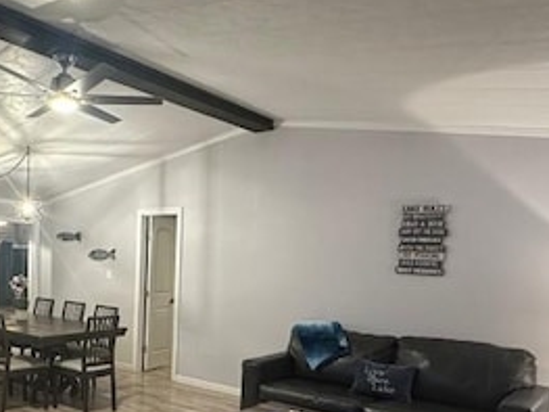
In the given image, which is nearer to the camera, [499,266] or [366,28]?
[366,28]

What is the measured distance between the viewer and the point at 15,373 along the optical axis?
455 centimetres

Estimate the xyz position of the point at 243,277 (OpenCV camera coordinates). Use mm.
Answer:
(-381, 815, 6043)

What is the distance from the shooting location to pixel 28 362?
480cm

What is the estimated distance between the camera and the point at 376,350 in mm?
4899

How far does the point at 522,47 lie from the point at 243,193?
353 centimetres

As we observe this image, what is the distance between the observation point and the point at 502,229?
4.93 m

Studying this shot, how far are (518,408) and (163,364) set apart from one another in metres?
4.63

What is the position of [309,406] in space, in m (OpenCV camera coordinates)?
(0.27, 1.60, 4.25)

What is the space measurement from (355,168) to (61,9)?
3.24m

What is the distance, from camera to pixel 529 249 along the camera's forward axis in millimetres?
4817

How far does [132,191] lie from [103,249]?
95cm

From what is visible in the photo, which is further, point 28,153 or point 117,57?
point 28,153

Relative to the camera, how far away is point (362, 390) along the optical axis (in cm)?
438

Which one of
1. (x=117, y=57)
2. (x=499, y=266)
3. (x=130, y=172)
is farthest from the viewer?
(x=130, y=172)

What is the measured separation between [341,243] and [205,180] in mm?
1815

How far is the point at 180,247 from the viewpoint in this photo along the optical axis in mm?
6494

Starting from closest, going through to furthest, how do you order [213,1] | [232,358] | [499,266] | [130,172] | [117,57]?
[213,1] → [117,57] → [499,266] → [232,358] → [130,172]

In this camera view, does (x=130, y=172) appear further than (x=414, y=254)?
Yes

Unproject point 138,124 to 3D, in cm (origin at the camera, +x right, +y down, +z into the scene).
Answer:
(-139, -77, 551)

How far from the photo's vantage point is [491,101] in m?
4.14

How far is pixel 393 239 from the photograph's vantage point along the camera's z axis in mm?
5336

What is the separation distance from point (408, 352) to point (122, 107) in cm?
331
